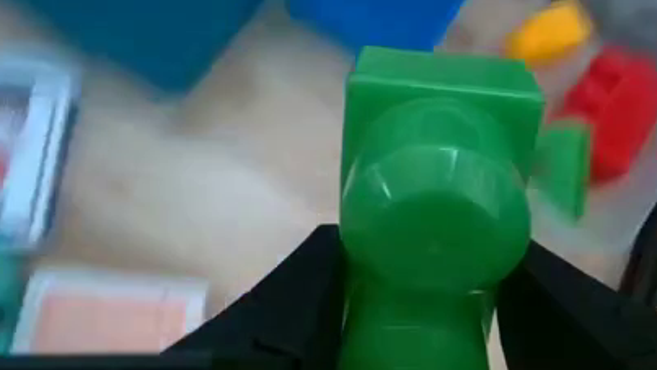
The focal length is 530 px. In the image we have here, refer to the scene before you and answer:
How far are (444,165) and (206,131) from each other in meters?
0.288

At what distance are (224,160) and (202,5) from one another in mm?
113

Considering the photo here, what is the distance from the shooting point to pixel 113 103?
34.2 cm

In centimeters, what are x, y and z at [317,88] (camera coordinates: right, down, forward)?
(-0.7, -6.6, 36.4)

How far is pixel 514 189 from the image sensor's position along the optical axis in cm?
7.7

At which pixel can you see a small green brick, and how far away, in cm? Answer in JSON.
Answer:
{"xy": [437, 230], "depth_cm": 7.6}

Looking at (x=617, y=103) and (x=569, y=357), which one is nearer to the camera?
(x=569, y=357)

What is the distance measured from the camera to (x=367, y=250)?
8.0cm

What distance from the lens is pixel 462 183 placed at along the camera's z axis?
0.244ft

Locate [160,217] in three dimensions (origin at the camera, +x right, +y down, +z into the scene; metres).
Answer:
(-0.100, 0.019, 0.327)

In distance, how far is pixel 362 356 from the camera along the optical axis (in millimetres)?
86

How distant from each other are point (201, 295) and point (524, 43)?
26.9cm

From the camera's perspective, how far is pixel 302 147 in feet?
1.152

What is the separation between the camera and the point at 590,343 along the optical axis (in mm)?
64

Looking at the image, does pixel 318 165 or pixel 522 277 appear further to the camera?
pixel 318 165

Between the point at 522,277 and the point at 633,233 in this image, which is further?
the point at 633,233

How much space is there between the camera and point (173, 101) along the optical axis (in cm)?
34.8

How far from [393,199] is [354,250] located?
0.038 feet
